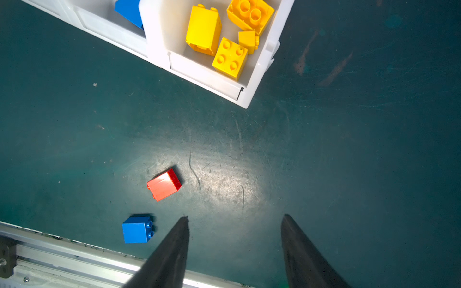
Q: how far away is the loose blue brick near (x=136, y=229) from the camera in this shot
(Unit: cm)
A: About 25.3 cm
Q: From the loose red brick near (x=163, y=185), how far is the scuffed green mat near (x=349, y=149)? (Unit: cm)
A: About 27.6 cm
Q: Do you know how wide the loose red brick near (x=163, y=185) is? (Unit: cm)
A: About 4.3 cm
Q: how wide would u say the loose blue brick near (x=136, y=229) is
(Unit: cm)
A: About 4.4 cm
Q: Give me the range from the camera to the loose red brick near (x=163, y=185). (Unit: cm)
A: About 24.3 cm
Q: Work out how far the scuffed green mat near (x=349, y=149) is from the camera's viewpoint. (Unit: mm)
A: About 231 mm
